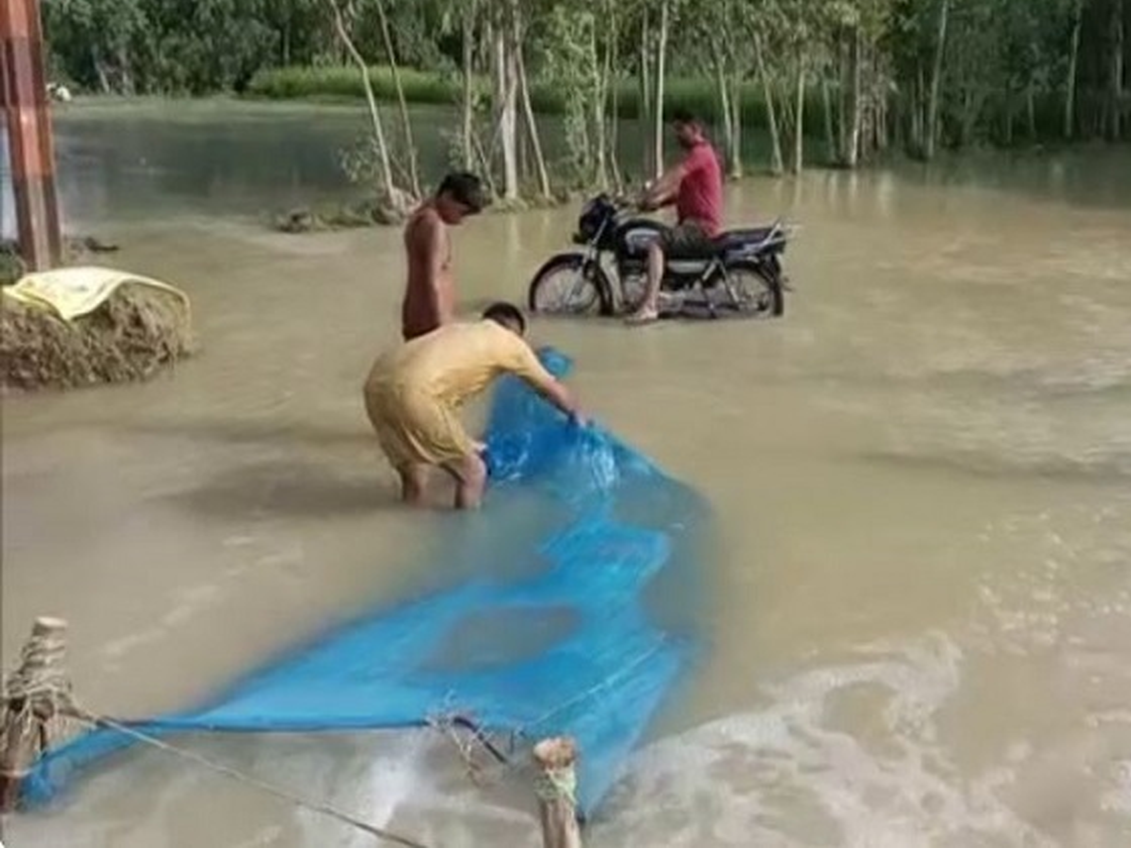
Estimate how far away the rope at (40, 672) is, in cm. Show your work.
Edge pixels: (32, 635), (32, 707)
Actual span: about 12.5 cm
Span in pixels = 707 - 635 = 72 px
Focal length: about 1570 px
Distance = focal length * actual span / span in pixels = 1570 * 12.5 / 72 = 272.6 cm
